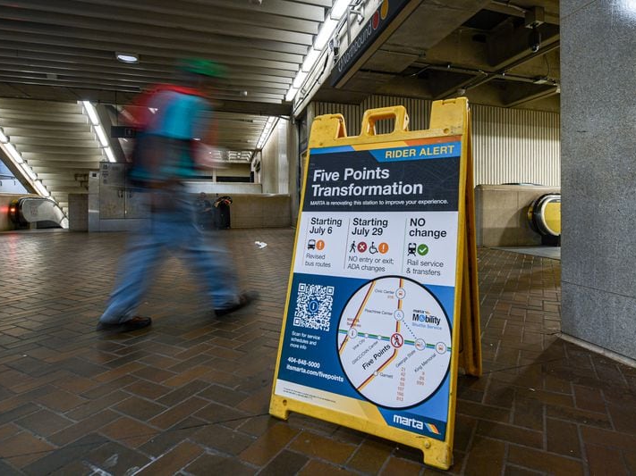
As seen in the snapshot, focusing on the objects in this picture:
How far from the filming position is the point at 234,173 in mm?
37663

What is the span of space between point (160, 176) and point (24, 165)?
61.7ft

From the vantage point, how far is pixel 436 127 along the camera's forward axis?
5.37 ft

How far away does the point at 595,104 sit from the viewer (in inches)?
99.3

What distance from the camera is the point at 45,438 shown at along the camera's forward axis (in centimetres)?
163

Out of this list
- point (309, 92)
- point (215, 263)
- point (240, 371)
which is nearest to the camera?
point (240, 371)

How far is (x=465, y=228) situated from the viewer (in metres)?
1.70

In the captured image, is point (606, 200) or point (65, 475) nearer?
point (65, 475)

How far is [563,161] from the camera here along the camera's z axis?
2.79 m

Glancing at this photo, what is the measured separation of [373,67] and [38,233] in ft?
39.5

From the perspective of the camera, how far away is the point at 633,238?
7.54ft

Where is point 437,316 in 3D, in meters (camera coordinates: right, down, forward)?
(0.47, 0.31, 1.49)

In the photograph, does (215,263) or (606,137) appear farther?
(215,263)

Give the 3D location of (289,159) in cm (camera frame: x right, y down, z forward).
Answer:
(-122, -333, 1622)

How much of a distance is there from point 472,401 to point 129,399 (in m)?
1.74

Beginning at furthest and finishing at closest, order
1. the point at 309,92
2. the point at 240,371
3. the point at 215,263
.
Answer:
the point at 309,92 > the point at 215,263 > the point at 240,371

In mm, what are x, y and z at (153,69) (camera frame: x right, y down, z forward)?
(-4767, -4892, 11113)

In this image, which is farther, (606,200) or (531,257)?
(531,257)

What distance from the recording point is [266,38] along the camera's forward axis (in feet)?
30.6

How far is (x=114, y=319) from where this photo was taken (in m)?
2.99

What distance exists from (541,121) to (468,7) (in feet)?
36.6

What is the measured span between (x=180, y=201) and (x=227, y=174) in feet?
116

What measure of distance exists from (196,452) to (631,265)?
2.60 meters
